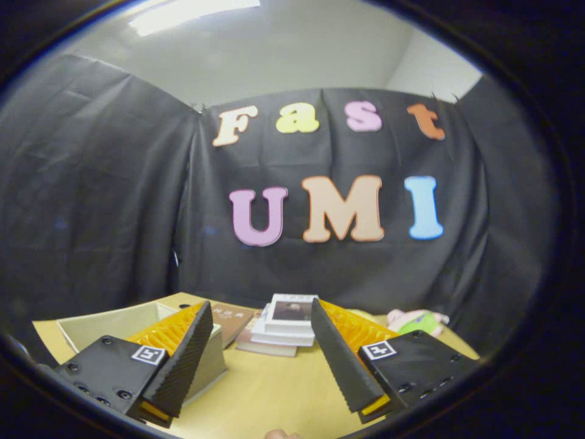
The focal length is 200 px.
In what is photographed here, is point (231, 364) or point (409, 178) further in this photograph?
point (409, 178)

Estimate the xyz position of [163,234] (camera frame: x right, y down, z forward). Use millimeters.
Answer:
(-739, 94, 975)

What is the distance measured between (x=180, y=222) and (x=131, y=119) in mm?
807

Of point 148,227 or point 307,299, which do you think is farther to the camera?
point 148,227

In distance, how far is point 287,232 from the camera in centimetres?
100.0

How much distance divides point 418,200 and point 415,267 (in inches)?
13.98

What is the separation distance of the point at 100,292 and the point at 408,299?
141.8cm

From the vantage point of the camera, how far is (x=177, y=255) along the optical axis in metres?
1.047

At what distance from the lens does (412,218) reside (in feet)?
2.728

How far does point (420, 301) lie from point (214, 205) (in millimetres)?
1260

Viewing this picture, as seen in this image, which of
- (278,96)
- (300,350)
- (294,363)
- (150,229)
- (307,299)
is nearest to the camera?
(294,363)

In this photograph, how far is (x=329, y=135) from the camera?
101.8 centimetres

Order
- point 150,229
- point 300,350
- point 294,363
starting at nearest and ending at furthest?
point 294,363 → point 300,350 → point 150,229

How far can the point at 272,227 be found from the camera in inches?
40.78

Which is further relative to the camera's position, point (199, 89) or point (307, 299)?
point (199, 89)

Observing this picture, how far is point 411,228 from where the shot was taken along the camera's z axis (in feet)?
2.703

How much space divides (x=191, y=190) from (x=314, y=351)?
1176 mm

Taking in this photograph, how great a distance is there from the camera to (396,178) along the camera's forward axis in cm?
89.4

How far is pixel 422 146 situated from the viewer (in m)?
0.868

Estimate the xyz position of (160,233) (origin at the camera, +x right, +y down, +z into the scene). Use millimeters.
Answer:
(-750, 85, 964)

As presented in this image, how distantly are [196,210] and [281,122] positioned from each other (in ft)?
2.690

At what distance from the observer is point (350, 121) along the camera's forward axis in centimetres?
99.8

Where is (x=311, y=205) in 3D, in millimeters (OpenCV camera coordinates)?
(96, -81, 984)
